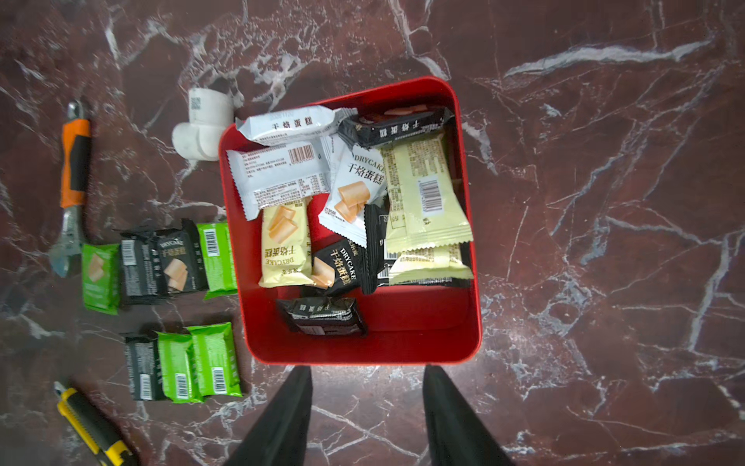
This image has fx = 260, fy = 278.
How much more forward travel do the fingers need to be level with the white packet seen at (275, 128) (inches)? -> 5.2
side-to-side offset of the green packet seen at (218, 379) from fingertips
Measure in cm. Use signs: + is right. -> -16.1
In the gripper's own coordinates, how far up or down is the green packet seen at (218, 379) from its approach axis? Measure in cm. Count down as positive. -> 17.4
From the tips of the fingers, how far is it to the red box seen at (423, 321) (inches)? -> 6.1
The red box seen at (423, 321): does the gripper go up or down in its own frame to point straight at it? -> down
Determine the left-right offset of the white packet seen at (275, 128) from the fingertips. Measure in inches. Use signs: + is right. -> -2.6
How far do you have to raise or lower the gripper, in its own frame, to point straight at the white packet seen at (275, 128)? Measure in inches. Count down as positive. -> -2.5
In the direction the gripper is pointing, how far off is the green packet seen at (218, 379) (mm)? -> 121
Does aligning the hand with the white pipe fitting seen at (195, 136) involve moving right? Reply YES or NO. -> NO.
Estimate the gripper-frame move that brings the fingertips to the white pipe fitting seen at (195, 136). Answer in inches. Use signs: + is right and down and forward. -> (-6.3, -2.0, 7.5)
